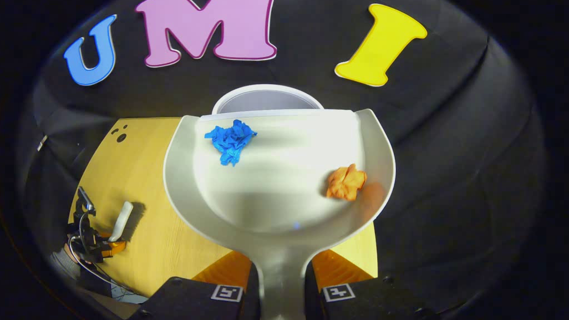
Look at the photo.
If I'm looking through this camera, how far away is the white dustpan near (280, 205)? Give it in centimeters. 16.4 centimeters.
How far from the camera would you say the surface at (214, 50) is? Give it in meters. 0.274 meters.
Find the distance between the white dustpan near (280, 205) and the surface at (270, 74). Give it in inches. 12.6 inches.
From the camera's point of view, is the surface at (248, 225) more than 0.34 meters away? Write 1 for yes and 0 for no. 0
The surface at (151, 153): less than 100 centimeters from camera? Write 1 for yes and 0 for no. 1
